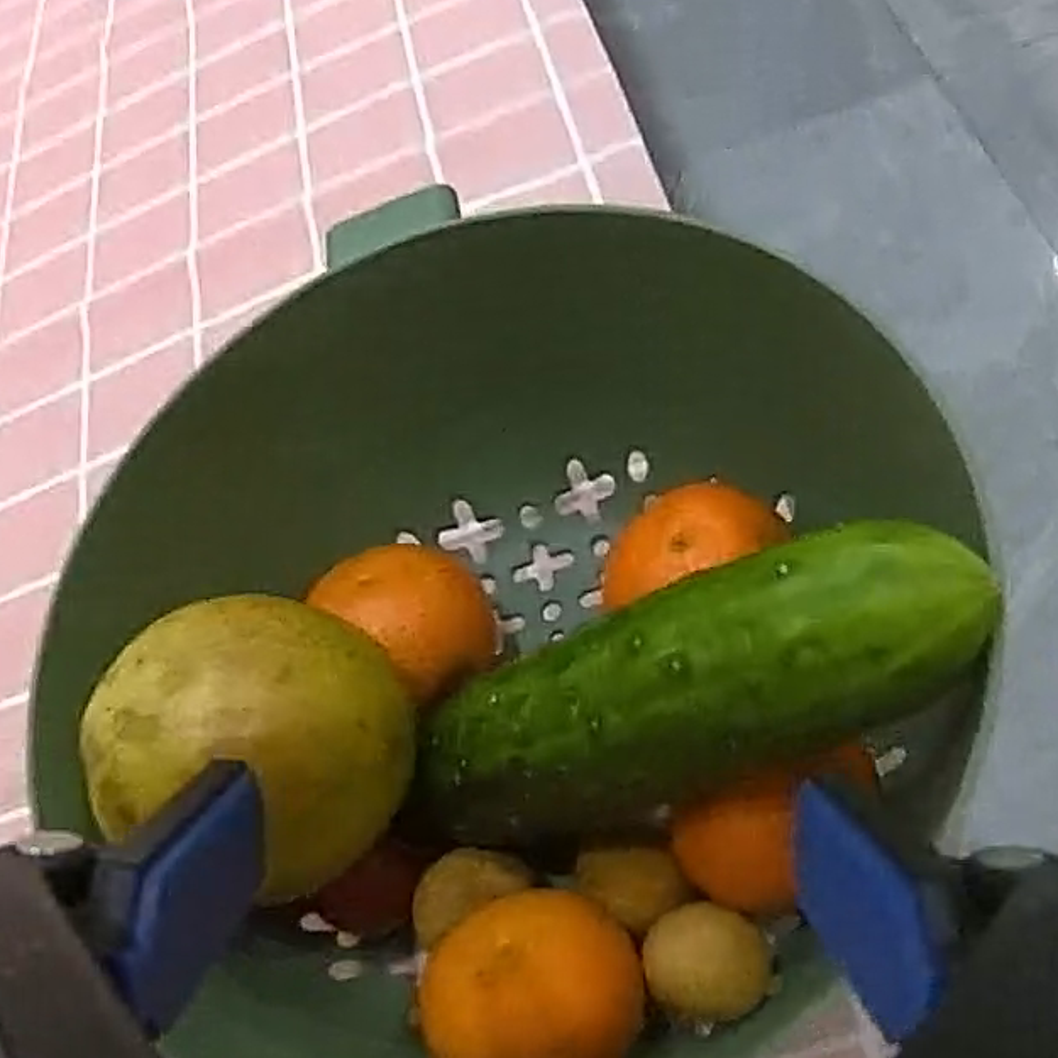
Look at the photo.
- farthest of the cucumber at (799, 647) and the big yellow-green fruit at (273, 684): the big yellow-green fruit
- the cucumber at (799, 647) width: 3.4 cm
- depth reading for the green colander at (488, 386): 31.0 cm
